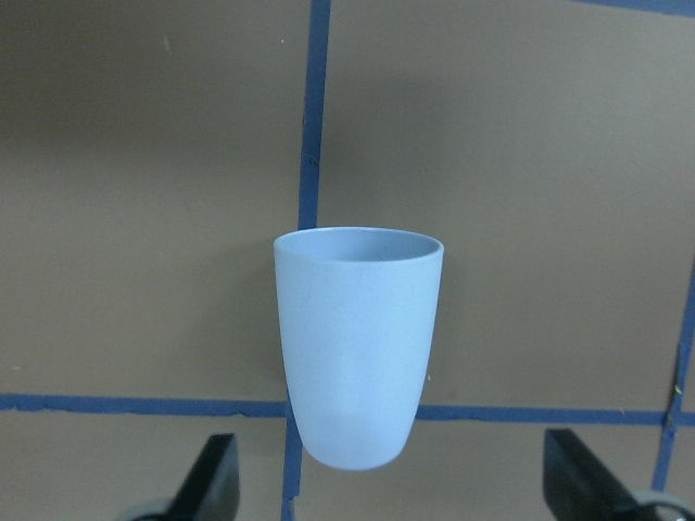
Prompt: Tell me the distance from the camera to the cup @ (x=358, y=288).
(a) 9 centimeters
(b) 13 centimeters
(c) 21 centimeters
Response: c

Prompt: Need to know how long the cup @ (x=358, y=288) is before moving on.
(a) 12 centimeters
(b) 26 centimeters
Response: a

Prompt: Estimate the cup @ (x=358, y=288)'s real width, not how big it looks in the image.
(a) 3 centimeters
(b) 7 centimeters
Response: b

